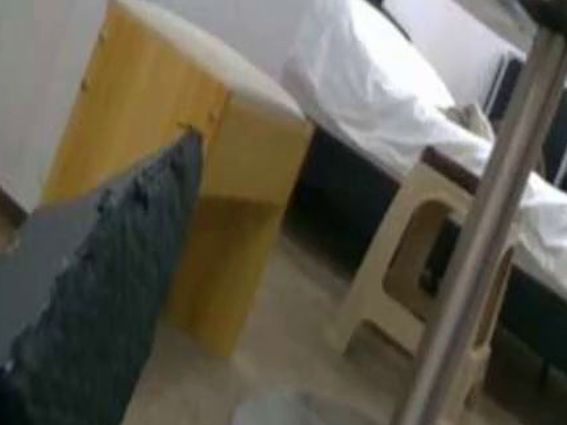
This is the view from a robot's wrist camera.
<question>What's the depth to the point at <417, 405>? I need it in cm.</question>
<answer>111.0</answer>
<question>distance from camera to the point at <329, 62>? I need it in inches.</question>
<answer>95.6</answer>
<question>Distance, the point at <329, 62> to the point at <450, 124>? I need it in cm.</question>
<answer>53.2</answer>
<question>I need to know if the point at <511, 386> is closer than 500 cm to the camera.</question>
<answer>yes</answer>
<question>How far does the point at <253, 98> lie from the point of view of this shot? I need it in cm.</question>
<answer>105.5</answer>
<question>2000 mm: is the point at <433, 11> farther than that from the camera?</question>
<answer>yes</answer>
